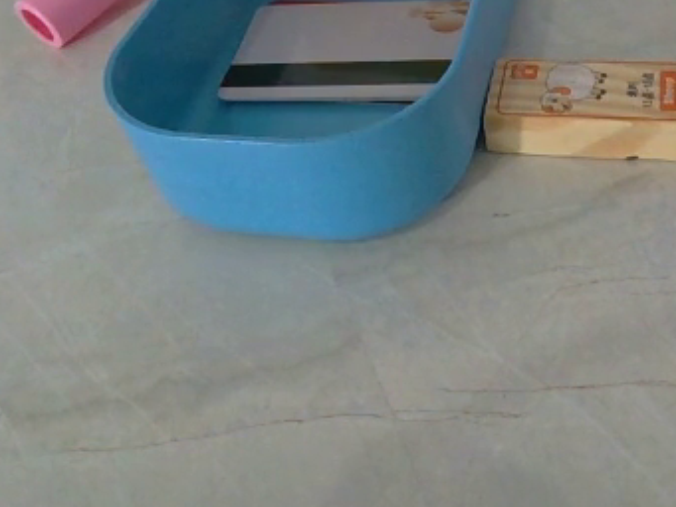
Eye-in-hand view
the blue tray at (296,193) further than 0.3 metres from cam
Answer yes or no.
no
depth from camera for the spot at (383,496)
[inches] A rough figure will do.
Maybe 7 inches.
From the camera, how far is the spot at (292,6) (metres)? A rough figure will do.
Roughly 0.30 metres from the viewpoint.
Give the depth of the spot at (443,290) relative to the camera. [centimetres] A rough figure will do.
The depth is 21 centimetres.
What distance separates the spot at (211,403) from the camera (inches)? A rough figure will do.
Its depth is about 8 inches.
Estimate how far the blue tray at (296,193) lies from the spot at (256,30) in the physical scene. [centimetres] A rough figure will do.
It comes to 11 centimetres.
